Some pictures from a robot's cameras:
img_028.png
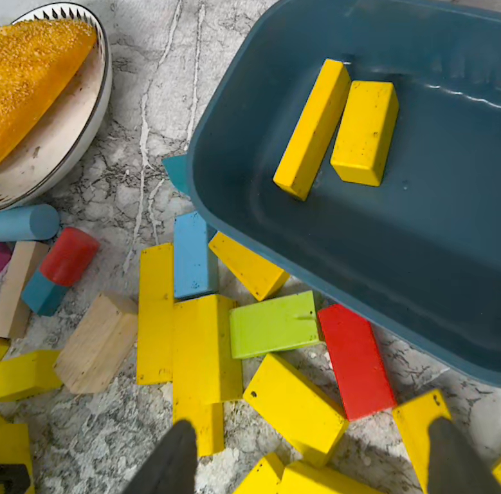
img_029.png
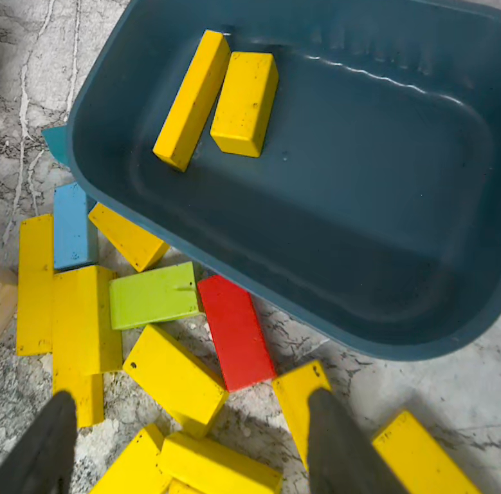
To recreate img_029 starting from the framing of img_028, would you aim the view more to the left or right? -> right
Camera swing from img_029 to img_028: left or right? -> left
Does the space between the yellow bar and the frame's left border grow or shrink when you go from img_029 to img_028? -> grow
